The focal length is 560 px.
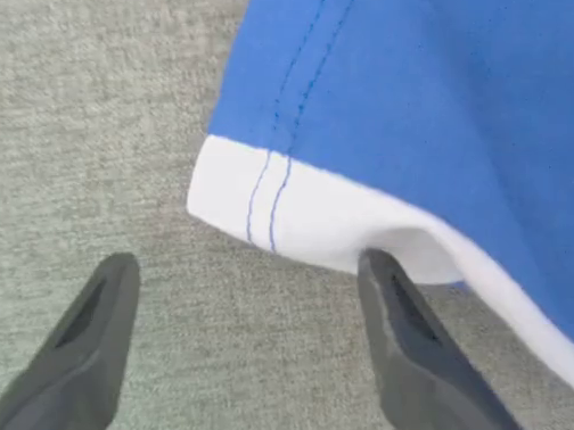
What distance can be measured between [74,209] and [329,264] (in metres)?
0.051

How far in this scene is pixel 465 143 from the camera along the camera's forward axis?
0.351 ft

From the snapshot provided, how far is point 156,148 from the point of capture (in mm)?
110

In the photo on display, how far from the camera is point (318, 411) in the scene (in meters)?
0.121

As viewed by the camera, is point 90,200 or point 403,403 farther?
point 90,200

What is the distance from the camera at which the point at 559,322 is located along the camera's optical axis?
105 millimetres

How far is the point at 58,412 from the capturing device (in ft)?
0.236

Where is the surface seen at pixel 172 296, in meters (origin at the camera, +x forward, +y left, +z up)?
(0.114, 0.023, -0.016)

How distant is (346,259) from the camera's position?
0.354 feet

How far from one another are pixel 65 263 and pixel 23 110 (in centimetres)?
3.1

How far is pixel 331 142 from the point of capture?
0.105 meters

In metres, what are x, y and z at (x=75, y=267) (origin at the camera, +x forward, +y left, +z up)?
(0.112, 0.042, -0.011)

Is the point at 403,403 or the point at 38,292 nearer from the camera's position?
the point at 403,403

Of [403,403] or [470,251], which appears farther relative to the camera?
[470,251]

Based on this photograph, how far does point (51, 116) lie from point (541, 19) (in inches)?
3.89

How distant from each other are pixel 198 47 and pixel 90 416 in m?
0.069

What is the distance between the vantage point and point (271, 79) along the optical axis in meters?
0.105

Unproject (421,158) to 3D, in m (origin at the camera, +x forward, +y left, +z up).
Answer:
(0.105, -0.025, 0.010)

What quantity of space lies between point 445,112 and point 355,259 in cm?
3.3

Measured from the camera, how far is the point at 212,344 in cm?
11.6

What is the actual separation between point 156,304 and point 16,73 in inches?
2.11
